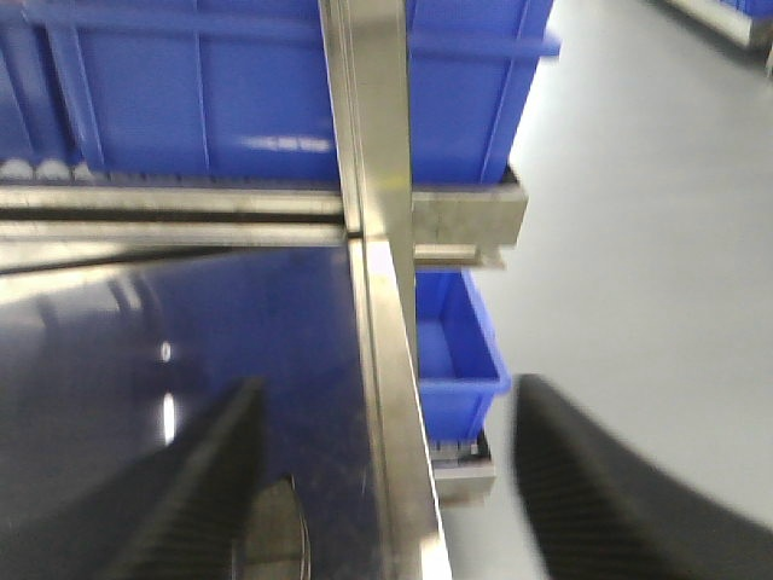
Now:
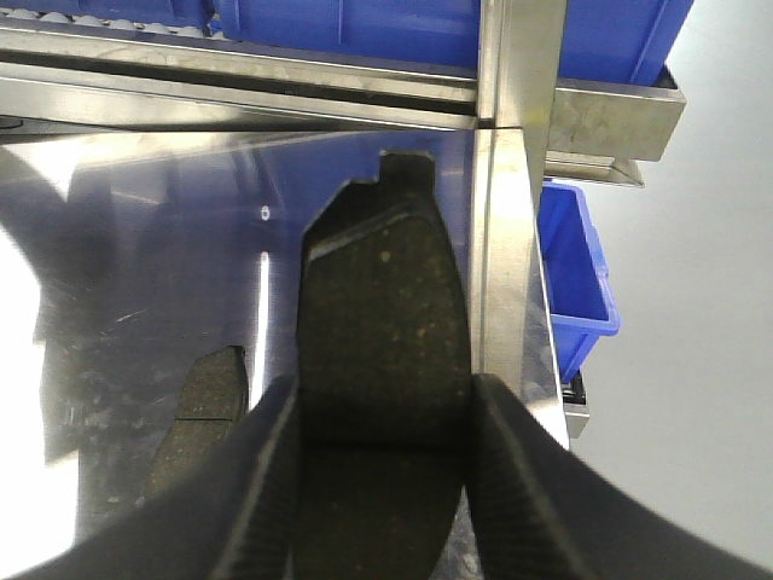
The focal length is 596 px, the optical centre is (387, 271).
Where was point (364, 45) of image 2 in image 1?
[232, 167]
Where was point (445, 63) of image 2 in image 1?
[310, 178]
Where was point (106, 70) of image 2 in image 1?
out of view
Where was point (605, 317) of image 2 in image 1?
[497, 375]
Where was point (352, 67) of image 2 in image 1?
[220, 190]
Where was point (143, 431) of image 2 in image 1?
out of view
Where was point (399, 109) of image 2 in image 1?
[272, 226]
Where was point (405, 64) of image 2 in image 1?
[272, 183]
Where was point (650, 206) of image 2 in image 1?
[528, 253]
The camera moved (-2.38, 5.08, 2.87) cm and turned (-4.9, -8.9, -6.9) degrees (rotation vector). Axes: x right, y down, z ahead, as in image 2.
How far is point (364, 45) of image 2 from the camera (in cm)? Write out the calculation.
Same point in image 1: (232, 167)
Lens distortion: small
With the camera's turn undone = (232, 167) rotated by (4.9, 8.9, 6.9) degrees = (342, 105)
Shift in y = 105 - 45 = 60 px
Pixels from centre = 105 - 271 = -166 px
Depth = (focal length × move down - pixels from centre × move ahead) / shift = (596 × 5.08 - (-166) × 2.87) / 60 = (3027.68 - (-476.42)) / 60 = 3504.1 / 60 = 58.4 cm
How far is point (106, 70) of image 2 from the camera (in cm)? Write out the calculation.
Same point in image 1: out of view, so can't triangulate
Depth ≈ 57.7 cm
